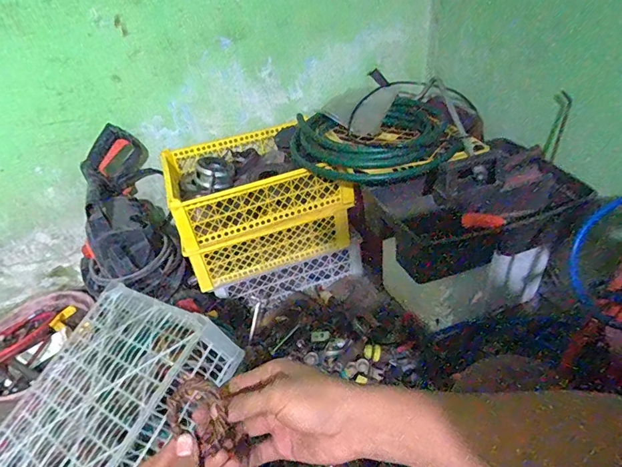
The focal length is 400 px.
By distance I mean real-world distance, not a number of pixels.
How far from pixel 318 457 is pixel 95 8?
3.273ft

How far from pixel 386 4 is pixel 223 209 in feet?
2.26

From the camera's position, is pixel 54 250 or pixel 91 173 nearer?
pixel 91 173

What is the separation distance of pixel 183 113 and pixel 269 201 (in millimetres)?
368

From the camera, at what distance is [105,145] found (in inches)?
39.27

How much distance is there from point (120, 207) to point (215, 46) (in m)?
0.47

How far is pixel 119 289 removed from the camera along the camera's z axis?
859 mm

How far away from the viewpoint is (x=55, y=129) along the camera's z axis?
1010 mm

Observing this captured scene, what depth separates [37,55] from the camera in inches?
36.03

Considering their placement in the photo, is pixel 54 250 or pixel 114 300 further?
pixel 54 250

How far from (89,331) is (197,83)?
65.3 centimetres

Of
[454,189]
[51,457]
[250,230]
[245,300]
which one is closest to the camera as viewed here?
[51,457]

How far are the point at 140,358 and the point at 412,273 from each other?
64.2cm

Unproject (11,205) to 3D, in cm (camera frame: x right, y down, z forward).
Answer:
(-78.5, -7.4, 105.7)

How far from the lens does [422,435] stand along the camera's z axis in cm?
31.7

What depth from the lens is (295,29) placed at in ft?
3.38

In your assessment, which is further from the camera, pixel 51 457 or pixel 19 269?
pixel 19 269

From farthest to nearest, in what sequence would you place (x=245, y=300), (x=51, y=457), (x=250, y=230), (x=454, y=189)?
1. (x=245, y=300)
2. (x=250, y=230)
3. (x=454, y=189)
4. (x=51, y=457)

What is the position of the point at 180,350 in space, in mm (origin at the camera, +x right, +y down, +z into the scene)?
(-232, 209, 718)

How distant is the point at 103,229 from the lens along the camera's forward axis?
0.92 meters

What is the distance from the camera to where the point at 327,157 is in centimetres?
93.0

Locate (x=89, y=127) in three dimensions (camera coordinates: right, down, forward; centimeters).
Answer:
(-56.4, -27.1, 102.6)

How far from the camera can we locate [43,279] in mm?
1178
